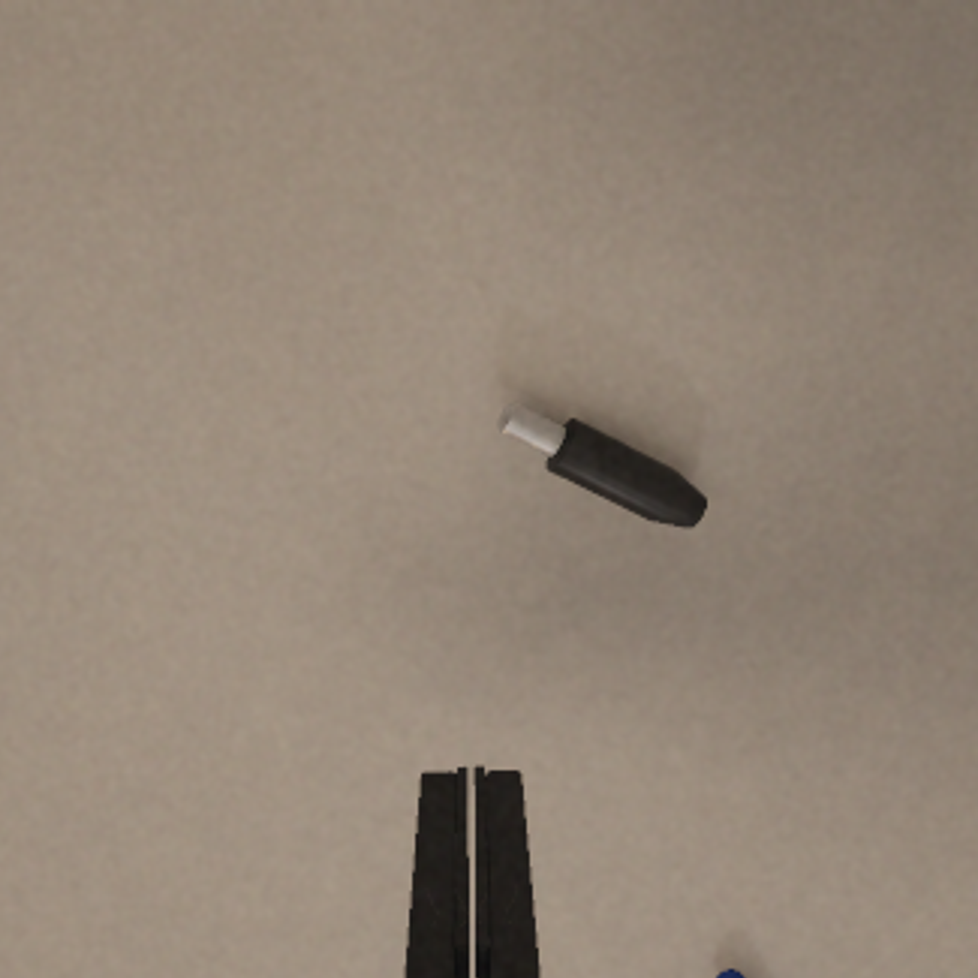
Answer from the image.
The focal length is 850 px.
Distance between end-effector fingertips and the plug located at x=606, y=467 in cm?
6.0
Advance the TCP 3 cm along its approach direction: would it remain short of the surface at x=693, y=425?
Yes
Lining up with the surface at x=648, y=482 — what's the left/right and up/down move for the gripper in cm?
2.9 to the right, 2.6 up
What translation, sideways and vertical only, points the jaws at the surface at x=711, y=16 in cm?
3.5 to the right, 9.3 up
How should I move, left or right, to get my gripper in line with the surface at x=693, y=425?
right
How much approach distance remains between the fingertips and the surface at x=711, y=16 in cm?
5.6
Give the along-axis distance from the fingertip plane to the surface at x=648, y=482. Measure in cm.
4.8
